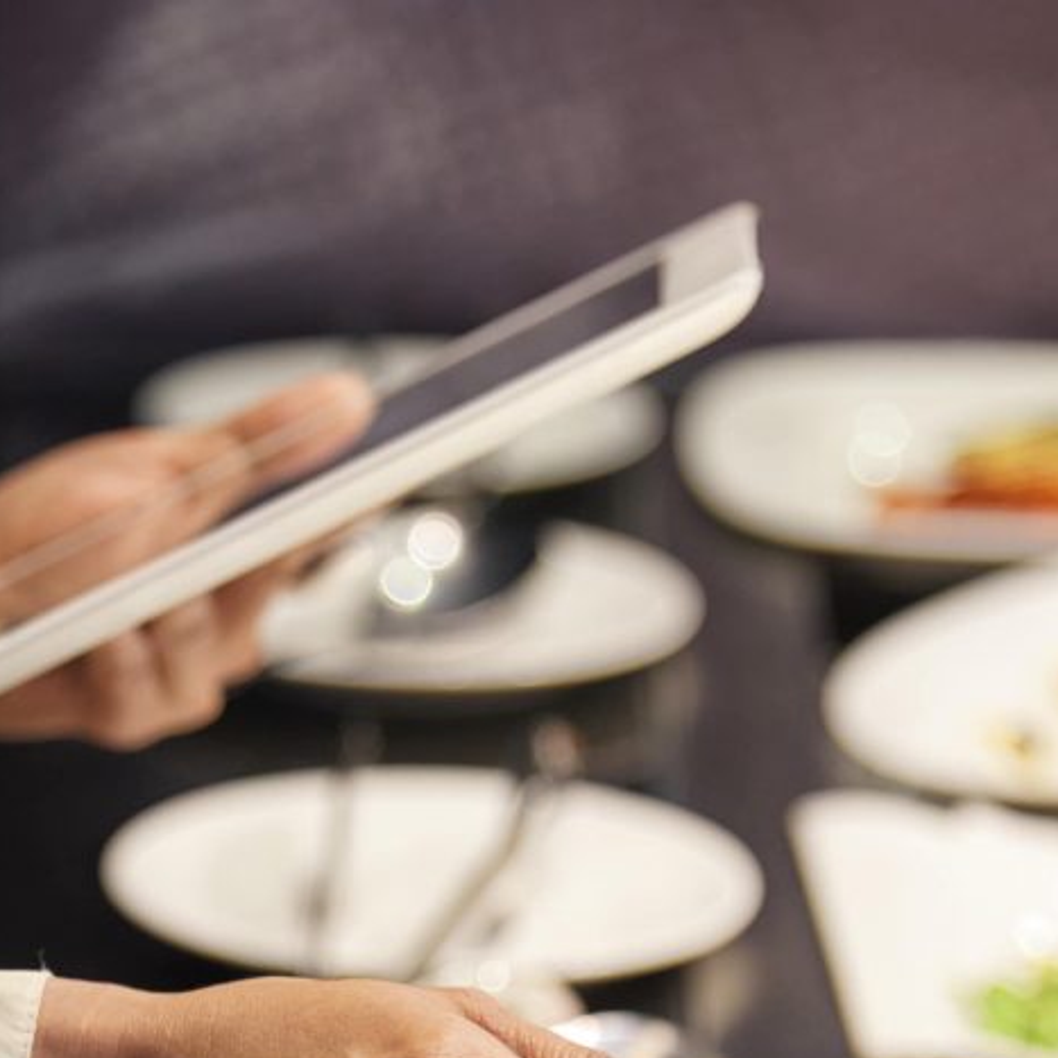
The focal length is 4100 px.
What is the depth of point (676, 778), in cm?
144.1
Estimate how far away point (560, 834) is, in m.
1.320
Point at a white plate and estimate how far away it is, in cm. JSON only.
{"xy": [422, 866], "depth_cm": 130.8}
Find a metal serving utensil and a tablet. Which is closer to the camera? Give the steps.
Metal serving utensil: at (504, 852), depth: about 122.6 cm
Tablet: at (311, 504), depth: about 89.9 cm
Depths: 89.9 < 122.6
Answer: tablet
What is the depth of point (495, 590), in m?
1.579
